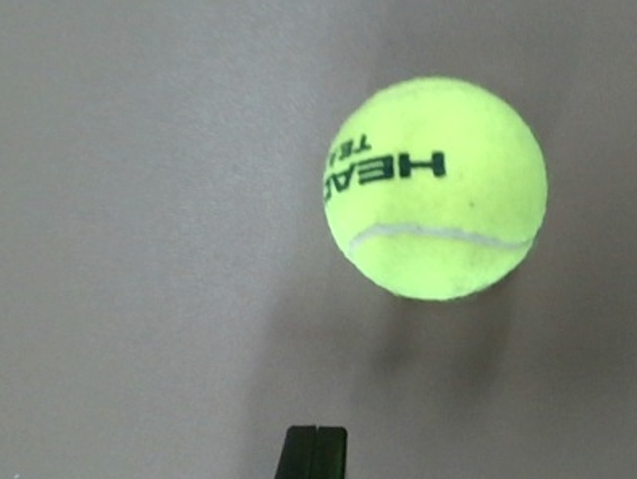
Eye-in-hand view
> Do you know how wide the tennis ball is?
approx. 63mm
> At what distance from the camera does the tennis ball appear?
approx. 161mm
